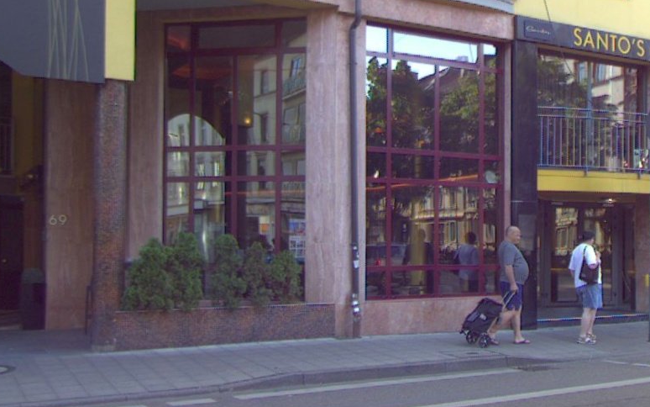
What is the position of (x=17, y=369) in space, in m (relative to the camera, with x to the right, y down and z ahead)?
(-3.39, 1.78, 9.68)

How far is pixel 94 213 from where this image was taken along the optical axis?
11468mm

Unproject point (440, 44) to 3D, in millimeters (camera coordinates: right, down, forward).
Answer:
(2365, -3100, 16685)

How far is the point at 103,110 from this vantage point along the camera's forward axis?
453 inches

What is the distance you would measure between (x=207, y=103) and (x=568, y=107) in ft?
27.6

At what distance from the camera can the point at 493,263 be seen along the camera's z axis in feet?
41.7

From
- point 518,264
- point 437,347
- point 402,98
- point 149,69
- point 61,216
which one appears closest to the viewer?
point 437,347

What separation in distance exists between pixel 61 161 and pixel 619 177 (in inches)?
388

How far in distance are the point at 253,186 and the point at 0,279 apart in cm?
599

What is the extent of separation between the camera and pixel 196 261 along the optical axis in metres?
12.4

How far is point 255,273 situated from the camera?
12.5 meters

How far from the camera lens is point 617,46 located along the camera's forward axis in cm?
1531

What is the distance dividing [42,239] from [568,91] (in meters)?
9.77

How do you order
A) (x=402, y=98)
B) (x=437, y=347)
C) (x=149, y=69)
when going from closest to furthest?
1. (x=437, y=347)
2. (x=149, y=69)
3. (x=402, y=98)

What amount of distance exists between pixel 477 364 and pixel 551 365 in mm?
924

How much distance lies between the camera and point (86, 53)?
11.4 meters

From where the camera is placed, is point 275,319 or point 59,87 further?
point 59,87

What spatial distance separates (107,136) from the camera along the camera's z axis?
455 inches

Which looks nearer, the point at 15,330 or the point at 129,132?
the point at 15,330

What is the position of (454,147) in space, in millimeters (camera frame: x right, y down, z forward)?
(2226, -921, 13973)

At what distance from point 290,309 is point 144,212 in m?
2.98

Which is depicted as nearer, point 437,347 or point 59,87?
point 437,347

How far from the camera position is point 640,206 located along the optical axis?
1587 centimetres
